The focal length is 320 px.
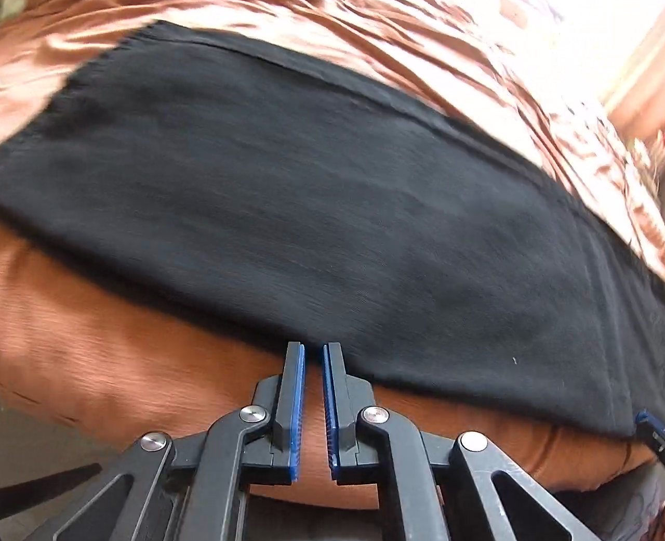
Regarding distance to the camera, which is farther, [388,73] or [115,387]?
[388,73]

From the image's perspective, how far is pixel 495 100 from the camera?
16.05 inches

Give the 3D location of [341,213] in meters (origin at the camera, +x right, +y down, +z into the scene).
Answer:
(0.005, -0.032, 0.175)

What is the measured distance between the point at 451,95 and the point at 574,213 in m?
0.21

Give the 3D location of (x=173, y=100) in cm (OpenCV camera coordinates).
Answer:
(-10.6, -11.5, 17.3)

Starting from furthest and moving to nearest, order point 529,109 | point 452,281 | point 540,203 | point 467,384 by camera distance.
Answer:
point 529,109, point 540,203, point 452,281, point 467,384

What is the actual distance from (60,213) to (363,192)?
17.4 cm

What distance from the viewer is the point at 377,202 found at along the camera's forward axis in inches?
7.48

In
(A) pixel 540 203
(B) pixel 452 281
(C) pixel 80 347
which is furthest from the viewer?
(A) pixel 540 203

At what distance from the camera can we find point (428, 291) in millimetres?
170

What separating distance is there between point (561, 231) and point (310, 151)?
0.27 meters

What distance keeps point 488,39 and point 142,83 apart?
0.82 metres

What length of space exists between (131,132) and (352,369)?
0.18 metres

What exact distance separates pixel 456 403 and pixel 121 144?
9.58 inches

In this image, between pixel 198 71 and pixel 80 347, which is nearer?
pixel 80 347

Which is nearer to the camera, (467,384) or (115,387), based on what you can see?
(115,387)

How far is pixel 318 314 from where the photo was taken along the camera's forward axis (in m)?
0.14

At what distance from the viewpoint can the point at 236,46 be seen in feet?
0.70

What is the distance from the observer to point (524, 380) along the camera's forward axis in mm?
165

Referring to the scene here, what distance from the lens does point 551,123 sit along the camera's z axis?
45.3 centimetres

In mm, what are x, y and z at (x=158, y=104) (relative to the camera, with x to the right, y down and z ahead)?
(-114, -110, 167)

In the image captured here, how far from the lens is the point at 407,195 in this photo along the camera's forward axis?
203 mm

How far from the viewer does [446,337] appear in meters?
0.16
